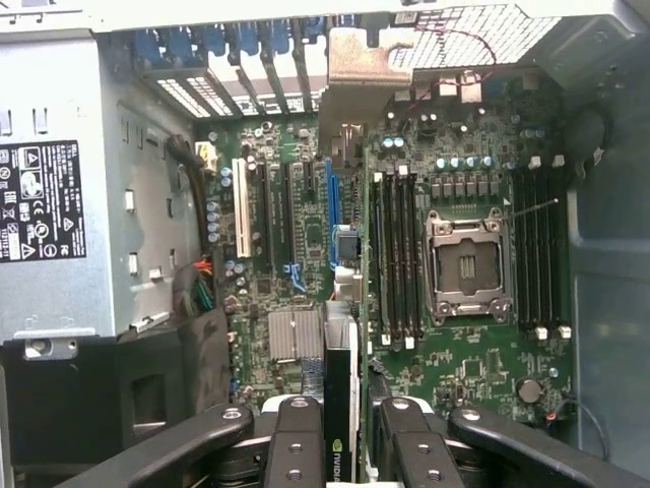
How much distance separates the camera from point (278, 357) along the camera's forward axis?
355 millimetres

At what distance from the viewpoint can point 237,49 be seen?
0.245 metres

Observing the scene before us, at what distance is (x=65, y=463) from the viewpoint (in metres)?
0.218

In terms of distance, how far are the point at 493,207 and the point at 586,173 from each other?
77mm

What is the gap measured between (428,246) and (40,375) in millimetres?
293

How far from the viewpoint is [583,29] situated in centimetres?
24.8

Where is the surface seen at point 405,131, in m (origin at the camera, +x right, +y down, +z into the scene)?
(0.072, -0.104, 0.354)

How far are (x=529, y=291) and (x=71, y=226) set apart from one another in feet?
1.160

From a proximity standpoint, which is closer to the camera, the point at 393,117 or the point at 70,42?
the point at 70,42

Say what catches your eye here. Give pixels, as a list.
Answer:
- gpu [342, 361]

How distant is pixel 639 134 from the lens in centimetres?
26.6

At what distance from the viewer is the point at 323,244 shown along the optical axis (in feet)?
1.180

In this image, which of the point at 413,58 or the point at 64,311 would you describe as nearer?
the point at 64,311

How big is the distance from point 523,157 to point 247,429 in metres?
0.346

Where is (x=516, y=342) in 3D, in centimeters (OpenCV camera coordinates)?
(17.3, 8.4, 35.8)

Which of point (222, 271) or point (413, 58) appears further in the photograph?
point (222, 271)

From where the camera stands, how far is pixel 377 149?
35.7 centimetres

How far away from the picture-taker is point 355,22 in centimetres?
23.5
